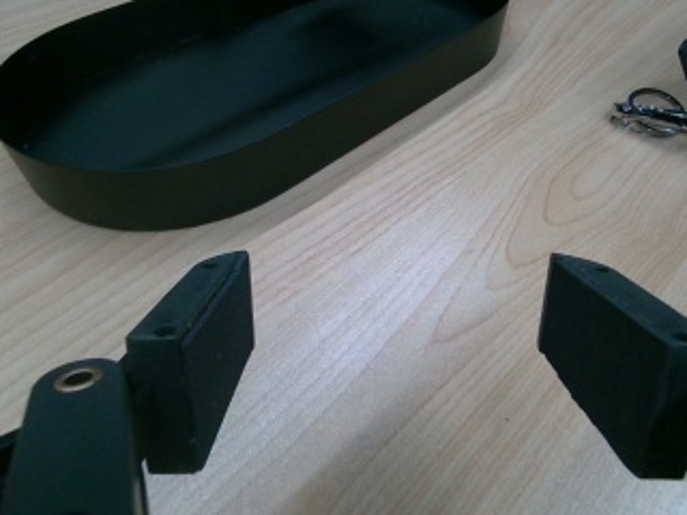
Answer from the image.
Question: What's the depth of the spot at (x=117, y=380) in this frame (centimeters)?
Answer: about 6.4 cm

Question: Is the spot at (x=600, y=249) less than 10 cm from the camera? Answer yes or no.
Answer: no

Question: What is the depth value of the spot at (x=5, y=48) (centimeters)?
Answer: about 29.0 cm

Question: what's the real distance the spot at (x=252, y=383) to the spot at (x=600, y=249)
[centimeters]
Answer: about 13.7 cm

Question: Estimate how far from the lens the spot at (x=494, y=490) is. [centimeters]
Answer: about 12.3 cm

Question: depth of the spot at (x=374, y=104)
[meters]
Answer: about 0.212 m

